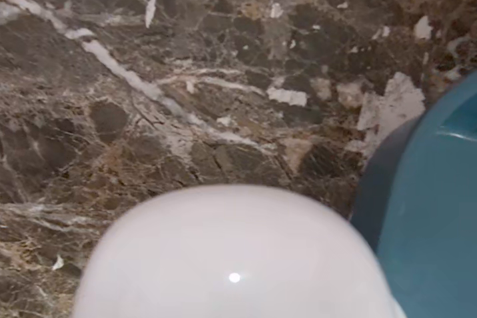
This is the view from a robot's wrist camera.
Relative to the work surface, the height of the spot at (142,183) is 0.0 inches.
